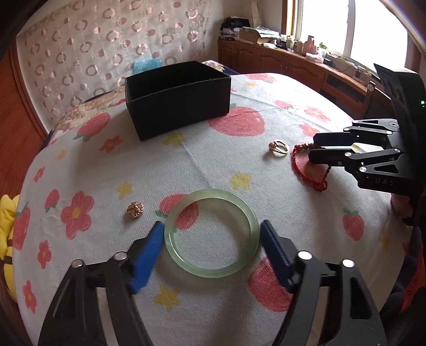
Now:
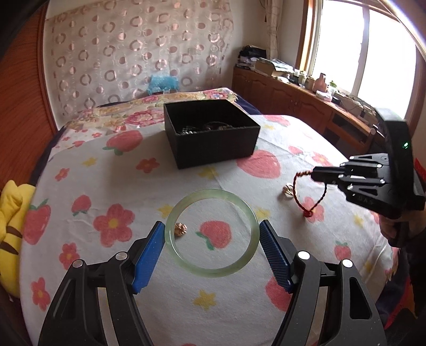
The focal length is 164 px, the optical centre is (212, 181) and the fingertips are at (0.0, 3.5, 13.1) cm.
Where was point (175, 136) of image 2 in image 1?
[128, 104]
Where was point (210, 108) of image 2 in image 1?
[175, 71]
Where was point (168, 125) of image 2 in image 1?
[128, 96]
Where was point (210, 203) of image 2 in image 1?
[174, 173]
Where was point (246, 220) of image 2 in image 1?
[219, 190]
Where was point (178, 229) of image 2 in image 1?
[133, 210]
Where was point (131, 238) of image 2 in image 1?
[91, 227]
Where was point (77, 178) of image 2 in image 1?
[50, 174]
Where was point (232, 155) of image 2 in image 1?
[202, 115]
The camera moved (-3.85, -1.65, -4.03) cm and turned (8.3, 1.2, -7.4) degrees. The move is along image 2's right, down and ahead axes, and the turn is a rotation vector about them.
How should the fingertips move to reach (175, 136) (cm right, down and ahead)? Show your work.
In image 1: (128, 104)
Lens distortion: too large to triangulate
Estimated depth ≈ 19.5 cm
Right of the camera ≈ -4.6 cm
Down from the camera ≈ -5.5 cm
Offset = (right, down, depth) − fingertips = (-4.6, -5.5, 19.5) − (0.0, 3.5, 13.1) = (-4.6, -9.0, 6.4) cm
Between the fingers? no
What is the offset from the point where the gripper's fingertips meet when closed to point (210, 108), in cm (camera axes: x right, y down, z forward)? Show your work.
In image 1: (175, 71)
Lens distortion: too large to triangulate
Estimated depth ≈ 30.2 cm
Right of the camera ≈ -0.4 cm
Down from the camera ≈ -14.4 cm
Offset = (right, down, depth) − fingertips = (-0.4, -14.4, 30.2) − (0.0, 3.5, 13.1) = (-0.4, -17.9, 17.1) cm
Between the fingers? no
